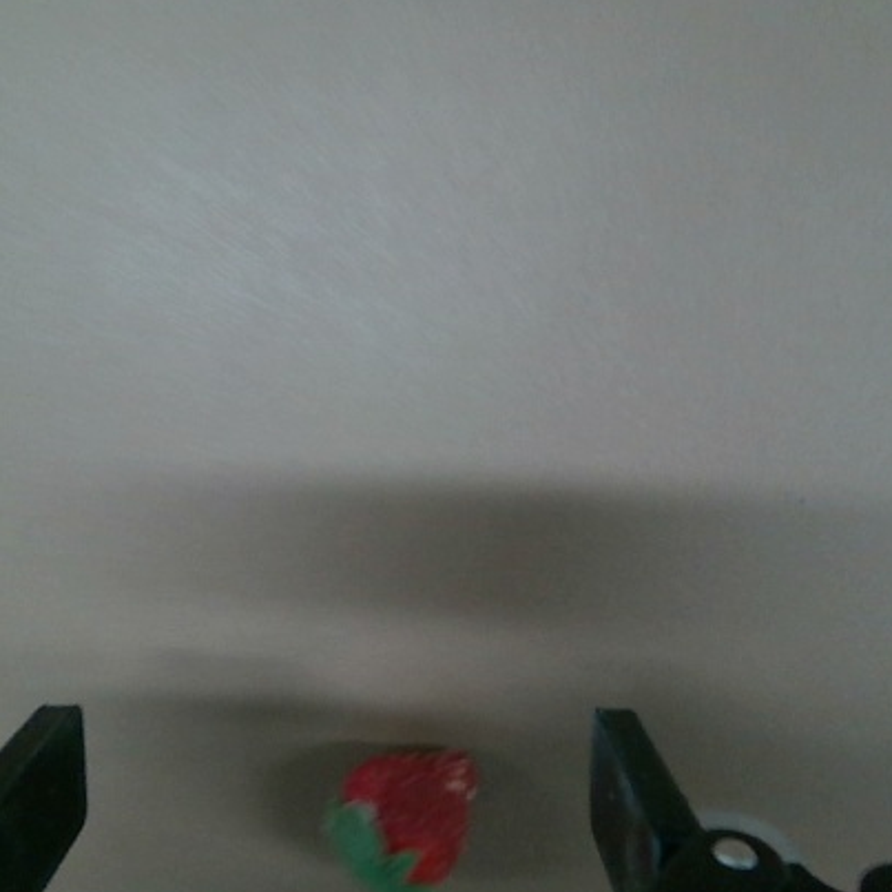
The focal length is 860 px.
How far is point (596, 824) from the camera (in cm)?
14.4
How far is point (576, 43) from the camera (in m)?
0.207
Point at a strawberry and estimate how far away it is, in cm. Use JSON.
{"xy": [399, 820], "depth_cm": 19.4}
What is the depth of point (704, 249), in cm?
20.8
